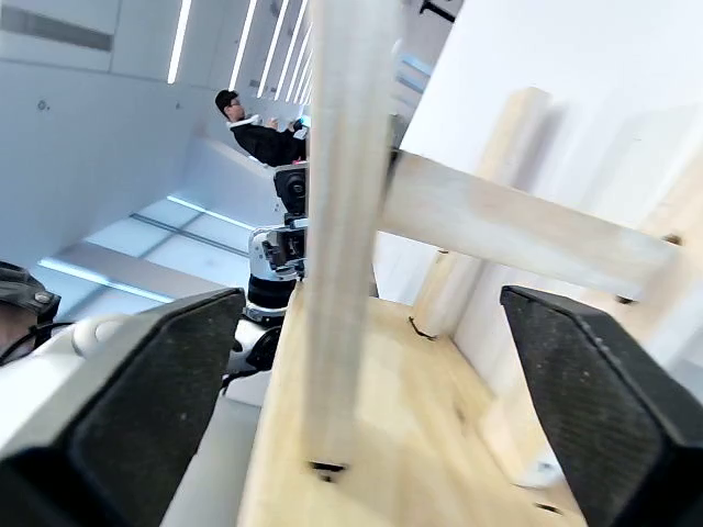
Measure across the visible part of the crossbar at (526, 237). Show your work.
Physical size ≈ 2.7 cm
Opposite edges: (517, 267), (540, 198)
Apparent size = √((540 - 517)² + (267 - 198)²) = 73 px
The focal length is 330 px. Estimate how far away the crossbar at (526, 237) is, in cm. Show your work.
Depth = focal length · physical size / apparent size = 330 · 2.7 / 73 = 12.2 cm
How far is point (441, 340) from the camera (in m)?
0.30
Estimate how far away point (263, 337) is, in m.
0.34
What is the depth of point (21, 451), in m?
0.04
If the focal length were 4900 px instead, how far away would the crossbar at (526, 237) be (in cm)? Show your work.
Depth = focal length · physical size / apparent size = 4900 · 2.7 / 73 = 181.2 cm
